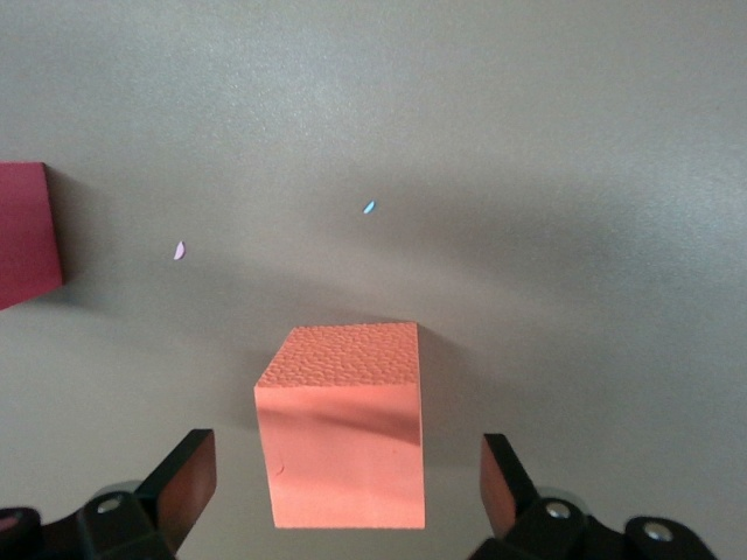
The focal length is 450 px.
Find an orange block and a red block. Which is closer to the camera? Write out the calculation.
Orange block: at (340, 438), depth ~ 16.4 cm
Red block: at (26, 235), depth ~ 19.5 cm
Compare the depths: 16.4 < 19.5
Closer: orange block
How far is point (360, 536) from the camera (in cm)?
24.9
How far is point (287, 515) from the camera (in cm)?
17.5
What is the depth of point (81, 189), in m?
0.205
